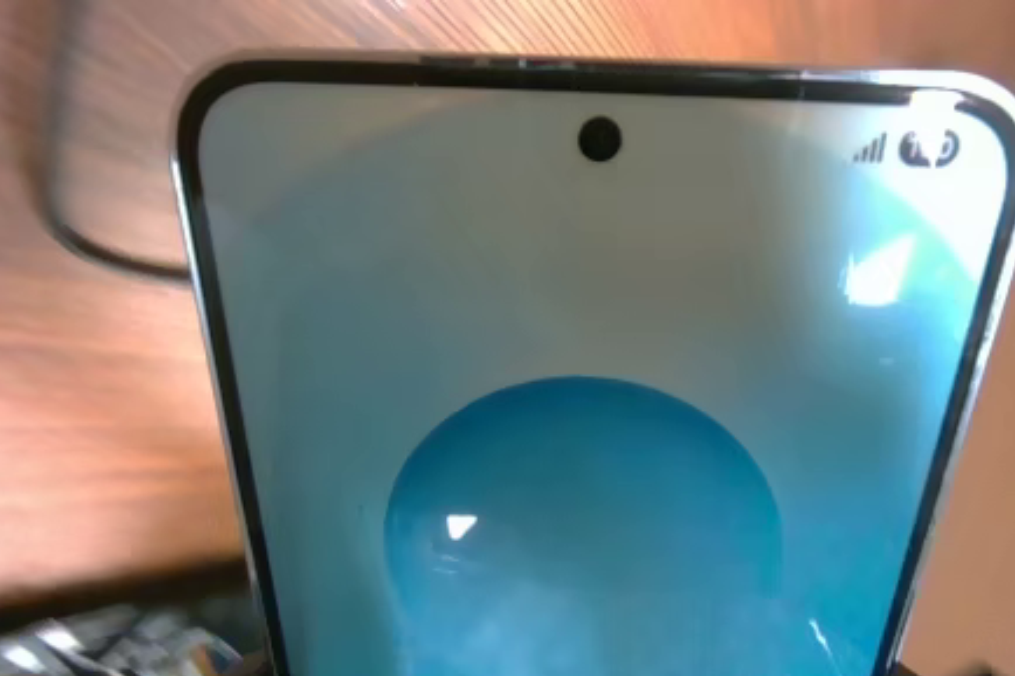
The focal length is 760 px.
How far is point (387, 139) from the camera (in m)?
0.060
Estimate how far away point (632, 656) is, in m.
0.081
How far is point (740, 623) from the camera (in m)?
0.079
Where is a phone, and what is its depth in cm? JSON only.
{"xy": [597, 291], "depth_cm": 6.4}
